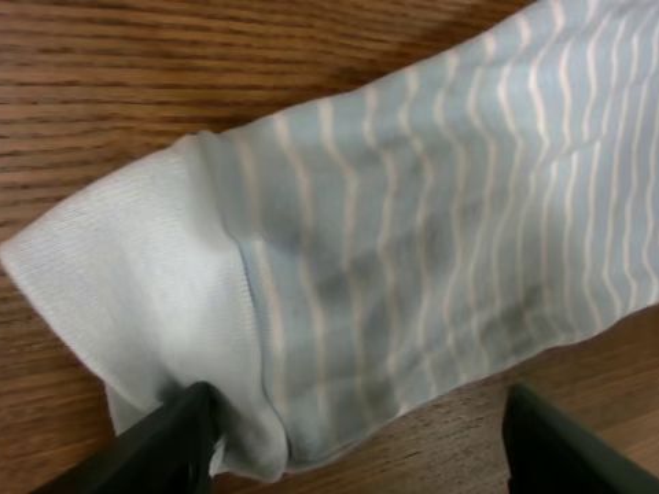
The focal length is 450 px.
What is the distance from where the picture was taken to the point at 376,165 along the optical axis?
10.3 centimetres

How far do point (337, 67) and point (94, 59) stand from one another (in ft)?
0.155

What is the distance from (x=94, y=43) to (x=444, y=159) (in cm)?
7.7

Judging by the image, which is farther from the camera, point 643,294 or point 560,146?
point 643,294

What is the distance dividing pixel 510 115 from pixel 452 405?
8.4 centimetres

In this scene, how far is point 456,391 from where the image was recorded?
5.11 inches

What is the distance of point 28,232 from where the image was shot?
0.271 ft

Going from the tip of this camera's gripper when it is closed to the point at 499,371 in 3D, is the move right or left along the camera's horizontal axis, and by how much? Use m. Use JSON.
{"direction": "right", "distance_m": 0.046}

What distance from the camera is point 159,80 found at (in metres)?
0.087

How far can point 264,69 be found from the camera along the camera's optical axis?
9.3 centimetres

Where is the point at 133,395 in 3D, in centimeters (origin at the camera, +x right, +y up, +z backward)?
(-3.9, -3.0, -9.2)

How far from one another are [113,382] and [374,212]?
0.213 ft

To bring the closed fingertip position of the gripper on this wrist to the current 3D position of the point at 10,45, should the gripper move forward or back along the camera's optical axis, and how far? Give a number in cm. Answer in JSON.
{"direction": "back", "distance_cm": 1.7}

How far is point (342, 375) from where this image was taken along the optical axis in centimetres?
10.9

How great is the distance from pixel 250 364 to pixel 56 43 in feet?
0.230

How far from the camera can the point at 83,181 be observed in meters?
0.086

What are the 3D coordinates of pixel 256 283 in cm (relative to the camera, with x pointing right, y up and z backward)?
(-1.5, -0.8, -9.6)

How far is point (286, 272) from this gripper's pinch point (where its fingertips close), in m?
0.033

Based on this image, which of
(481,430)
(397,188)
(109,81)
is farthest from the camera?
(481,430)

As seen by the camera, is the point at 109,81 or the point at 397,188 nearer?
the point at 109,81

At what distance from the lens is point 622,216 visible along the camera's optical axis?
14.0 cm

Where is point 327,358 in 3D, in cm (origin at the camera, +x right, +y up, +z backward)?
(0.0, -2.7, -10.6)

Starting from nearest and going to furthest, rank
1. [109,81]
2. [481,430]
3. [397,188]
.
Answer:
[109,81] < [397,188] < [481,430]

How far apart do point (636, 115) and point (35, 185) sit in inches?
6.33

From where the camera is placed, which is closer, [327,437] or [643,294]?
[327,437]

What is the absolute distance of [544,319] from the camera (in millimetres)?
136

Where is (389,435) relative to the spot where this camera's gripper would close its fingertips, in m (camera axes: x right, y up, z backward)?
(0.011, -0.019, -0.029)
